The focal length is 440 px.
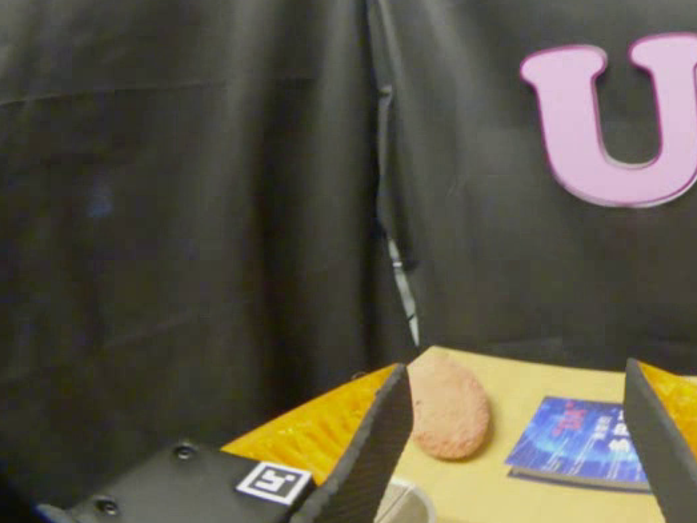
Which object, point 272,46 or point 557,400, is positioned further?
point 272,46

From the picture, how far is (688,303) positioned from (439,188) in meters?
0.514

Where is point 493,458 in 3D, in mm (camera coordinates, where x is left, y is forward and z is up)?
(-159, 503, -301)

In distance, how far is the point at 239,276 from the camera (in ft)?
2.334

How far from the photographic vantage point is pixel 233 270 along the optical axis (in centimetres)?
70.3

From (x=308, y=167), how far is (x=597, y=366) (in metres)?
0.694

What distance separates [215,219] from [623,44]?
0.695 meters

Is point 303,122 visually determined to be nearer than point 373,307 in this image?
Yes

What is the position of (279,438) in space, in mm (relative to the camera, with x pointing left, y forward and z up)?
(23, 110, -54)

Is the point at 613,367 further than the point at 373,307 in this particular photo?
No

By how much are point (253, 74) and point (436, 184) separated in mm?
417

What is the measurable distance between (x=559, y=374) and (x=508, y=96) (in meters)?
0.547

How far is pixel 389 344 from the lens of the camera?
914 mm

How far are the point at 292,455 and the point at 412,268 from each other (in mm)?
827

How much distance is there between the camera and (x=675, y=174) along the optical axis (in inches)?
19.15

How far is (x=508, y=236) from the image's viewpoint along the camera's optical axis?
75.7 cm

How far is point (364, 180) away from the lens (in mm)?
852

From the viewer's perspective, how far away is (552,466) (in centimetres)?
41.1

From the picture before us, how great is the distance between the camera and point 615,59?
486 millimetres

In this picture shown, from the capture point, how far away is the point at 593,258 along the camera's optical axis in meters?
0.651

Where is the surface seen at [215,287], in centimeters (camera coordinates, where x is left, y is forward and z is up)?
(21.9, 68.3, -5.2)

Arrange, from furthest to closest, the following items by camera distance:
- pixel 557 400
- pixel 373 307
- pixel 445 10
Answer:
1. pixel 373 307
2. pixel 445 10
3. pixel 557 400

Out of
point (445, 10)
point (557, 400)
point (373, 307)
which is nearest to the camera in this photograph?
point (557, 400)
